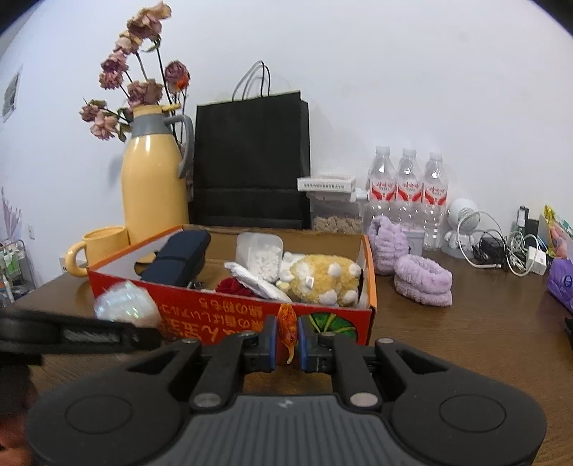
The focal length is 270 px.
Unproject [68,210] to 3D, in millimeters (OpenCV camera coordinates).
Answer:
(-967, -212, 867)

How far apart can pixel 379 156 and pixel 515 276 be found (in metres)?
0.401

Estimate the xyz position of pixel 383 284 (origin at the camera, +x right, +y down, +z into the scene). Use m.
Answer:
(0.150, 0.039, 0.395)

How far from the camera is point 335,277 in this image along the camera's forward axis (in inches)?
10.76

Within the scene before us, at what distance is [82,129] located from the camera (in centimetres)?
72.1

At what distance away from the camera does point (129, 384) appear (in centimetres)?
5.6

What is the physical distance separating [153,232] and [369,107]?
1.766ft

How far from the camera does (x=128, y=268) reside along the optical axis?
0.333m

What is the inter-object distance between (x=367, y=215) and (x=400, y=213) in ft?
0.263

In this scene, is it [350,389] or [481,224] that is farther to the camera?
[481,224]

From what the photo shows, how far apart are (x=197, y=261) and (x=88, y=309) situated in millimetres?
188

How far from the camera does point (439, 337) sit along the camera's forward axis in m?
0.260

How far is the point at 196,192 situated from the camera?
574mm

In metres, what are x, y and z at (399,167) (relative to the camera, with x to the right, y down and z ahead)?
(0.252, -0.205, 0.538)

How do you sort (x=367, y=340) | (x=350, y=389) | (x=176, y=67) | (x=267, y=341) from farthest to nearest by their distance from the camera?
(x=176, y=67)
(x=367, y=340)
(x=267, y=341)
(x=350, y=389)

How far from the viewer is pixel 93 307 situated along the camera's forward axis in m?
0.311

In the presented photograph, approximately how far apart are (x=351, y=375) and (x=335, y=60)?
2.193ft

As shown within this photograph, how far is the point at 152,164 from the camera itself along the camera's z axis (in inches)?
16.84

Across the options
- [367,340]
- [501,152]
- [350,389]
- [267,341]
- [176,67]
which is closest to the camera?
[350,389]

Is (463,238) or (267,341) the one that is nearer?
(267,341)

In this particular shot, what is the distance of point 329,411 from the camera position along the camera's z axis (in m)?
0.052

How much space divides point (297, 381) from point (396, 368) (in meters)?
0.163

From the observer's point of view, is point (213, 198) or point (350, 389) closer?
point (350, 389)
